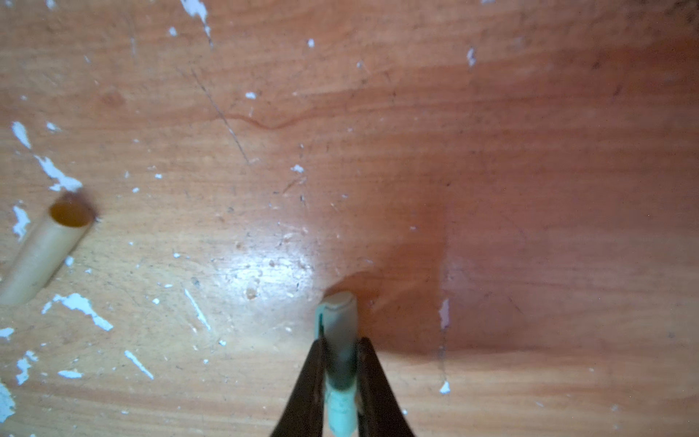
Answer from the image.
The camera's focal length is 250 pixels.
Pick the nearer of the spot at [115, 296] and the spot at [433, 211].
The spot at [433, 211]
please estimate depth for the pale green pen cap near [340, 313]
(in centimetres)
8.9 cm
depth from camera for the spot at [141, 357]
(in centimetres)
12.2 cm
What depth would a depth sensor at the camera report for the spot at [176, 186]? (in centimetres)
9.5 cm
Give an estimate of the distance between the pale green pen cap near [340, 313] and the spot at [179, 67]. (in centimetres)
9.8 cm
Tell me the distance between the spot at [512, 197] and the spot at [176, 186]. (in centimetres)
12.1 cm
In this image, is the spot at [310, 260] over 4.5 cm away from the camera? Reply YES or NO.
YES
